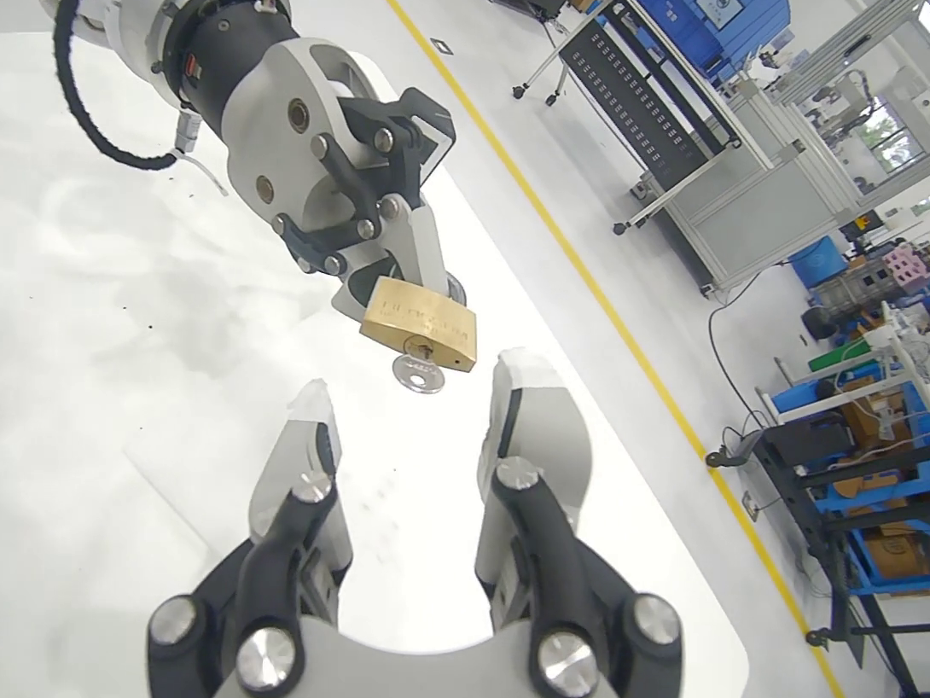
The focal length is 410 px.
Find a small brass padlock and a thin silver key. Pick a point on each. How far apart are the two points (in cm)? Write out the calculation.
Small brass padlock: at (420, 321), depth: about 15.7 cm
Thin silver key: at (420, 373), depth: about 16.9 cm
Offset across the image: about 2.0 cm
Depth offset = 16.9 - 15.7 = 1.2 cm
Distance = sqrt(offset across the image^2 + depth offset^2) = sqrt(2.0^2 + 1.2^2) = 2.3 cm
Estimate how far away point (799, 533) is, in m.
2.129
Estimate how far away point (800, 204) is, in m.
2.337
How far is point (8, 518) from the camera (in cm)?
23.1
